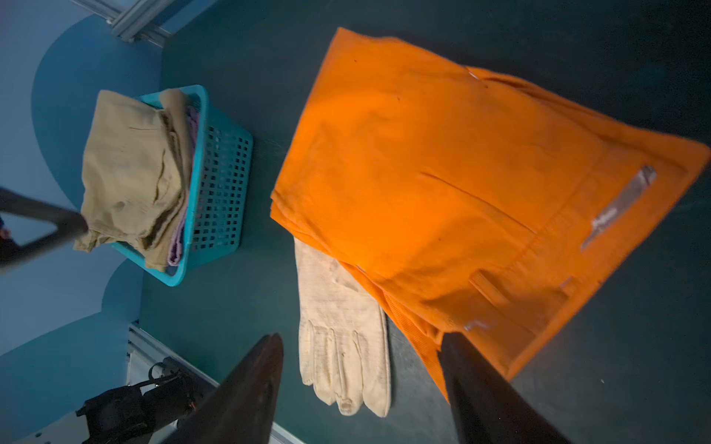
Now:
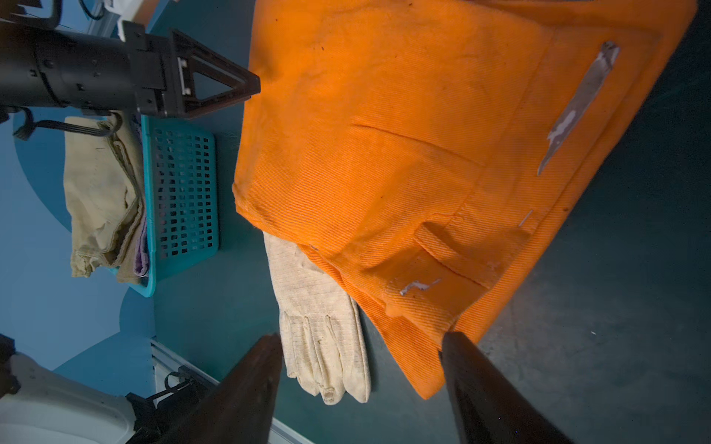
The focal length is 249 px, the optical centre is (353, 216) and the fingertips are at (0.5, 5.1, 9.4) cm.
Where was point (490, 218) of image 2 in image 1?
[537, 277]
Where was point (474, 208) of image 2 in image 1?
[524, 266]
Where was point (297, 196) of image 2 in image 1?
[354, 220]
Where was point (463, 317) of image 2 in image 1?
[519, 357]
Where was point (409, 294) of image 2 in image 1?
[473, 331]
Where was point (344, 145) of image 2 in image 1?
[409, 187]
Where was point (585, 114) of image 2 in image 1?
[625, 214]
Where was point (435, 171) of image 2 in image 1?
[493, 228]
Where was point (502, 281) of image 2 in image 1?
[546, 331]
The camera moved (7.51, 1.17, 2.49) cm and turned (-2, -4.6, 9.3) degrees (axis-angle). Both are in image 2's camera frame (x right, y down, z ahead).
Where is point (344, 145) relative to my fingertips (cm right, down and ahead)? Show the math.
Match in image 1: (409, 187)
Lens distortion: small
Without the rotation = (409, 187) rotated by (2, 4.6, -9.3) degrees = (424, 167)
Parallax in x = 424 − 344 = 80 px
Pixels from centre = 424 − 353 = 71 px
Depth = (focal length × move right − pixels from centre × move ahead) ÷ parallax = (249 × 7.51 − 71 × 2.49) ÷ 80 = (1869.99 − 176.79) ÷ 80 = 1693.2 ÷ 80 = 21.2 cm
Right of the camera ≈ -0.8 cm
Down from the camera ≈ -5.6 cm
From the fingertips = (right, down, depth) − fingertips = (-0.8, -5.6, 21.2) − (0.5, 5.1, 9.4) = (-1.3, -10.7, 11.8) cm
If I closed now, would that point be between the fingertips? no
